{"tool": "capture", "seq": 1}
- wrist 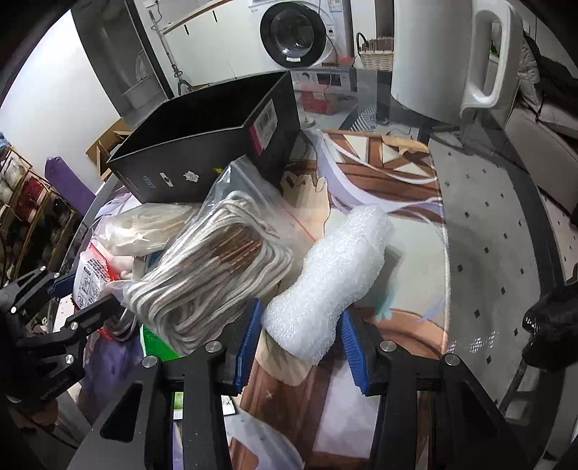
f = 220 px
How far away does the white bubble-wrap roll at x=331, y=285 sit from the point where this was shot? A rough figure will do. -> 107 millimeters
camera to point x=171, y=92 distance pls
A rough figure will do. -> 1584 millimeters
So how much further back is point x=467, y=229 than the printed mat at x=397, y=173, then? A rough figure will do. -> 426 millimeters
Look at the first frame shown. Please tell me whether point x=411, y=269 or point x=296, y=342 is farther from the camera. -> point x=411, y=269
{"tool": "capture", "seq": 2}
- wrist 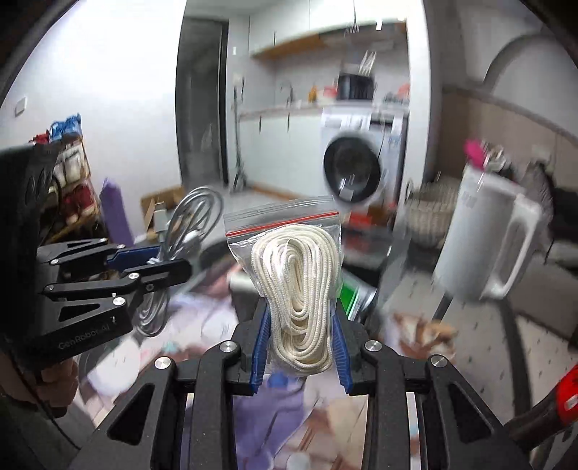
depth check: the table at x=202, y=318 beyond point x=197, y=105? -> nope
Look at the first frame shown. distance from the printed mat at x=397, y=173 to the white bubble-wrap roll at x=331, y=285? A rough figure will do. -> 131 millimeters
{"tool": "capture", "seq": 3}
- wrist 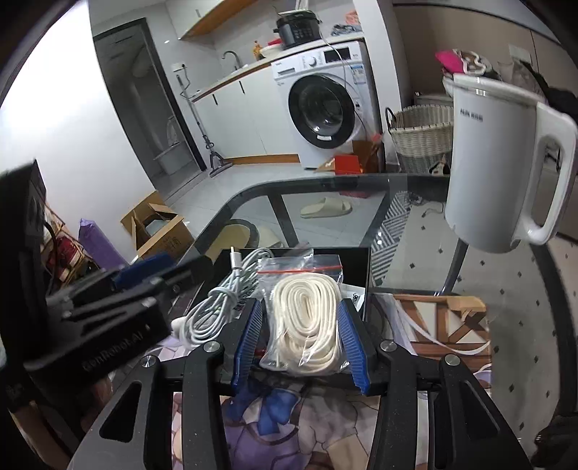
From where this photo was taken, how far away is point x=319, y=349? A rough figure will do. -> 132 millimeters
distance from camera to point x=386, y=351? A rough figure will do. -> 74 millimeters
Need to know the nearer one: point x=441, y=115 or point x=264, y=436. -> point x=264, y=436
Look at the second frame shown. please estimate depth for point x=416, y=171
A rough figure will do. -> 1146 millimeters
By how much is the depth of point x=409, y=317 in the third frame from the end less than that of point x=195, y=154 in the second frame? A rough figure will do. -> 1945 millimeters
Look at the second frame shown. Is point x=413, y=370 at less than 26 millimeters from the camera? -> nope
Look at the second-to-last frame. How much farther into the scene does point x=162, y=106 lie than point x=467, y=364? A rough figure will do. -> 816 millimeters
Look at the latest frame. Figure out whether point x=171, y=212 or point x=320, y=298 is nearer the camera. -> point x=320, y=298
